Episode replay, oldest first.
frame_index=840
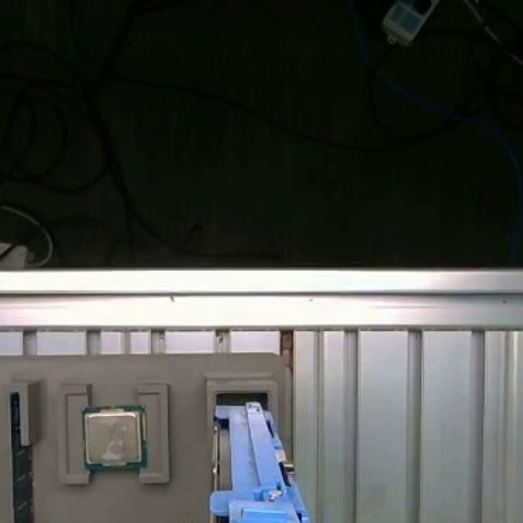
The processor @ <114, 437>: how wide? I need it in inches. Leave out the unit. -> 1.4
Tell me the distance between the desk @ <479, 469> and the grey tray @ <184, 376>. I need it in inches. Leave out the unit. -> 7.7
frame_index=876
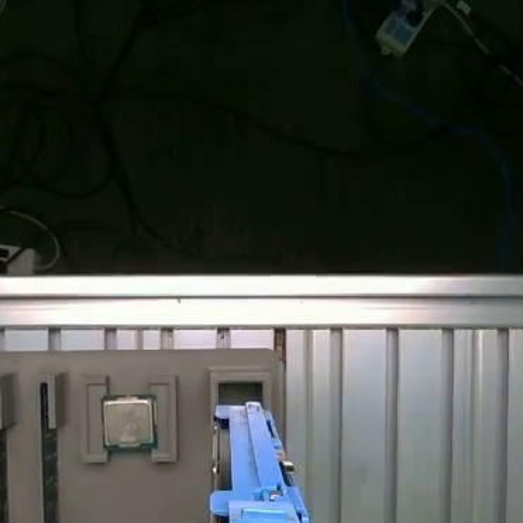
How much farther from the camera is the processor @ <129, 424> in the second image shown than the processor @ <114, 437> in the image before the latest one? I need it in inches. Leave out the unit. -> 1.9
